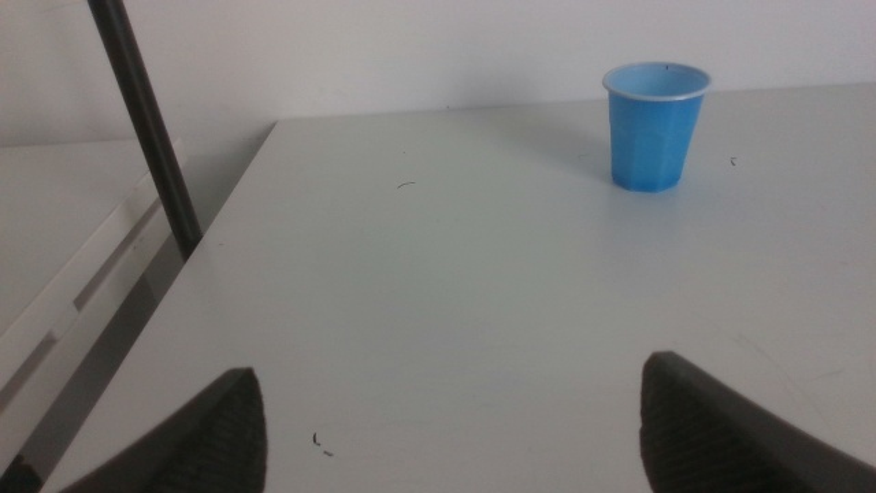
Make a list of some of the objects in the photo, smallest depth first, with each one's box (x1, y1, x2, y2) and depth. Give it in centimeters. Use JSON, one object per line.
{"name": "black metal pole", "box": [89, 0, 203, 259], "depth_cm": 35.5}
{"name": "blue paper cup", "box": [602, 62, 710, 192], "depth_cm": 40.9}

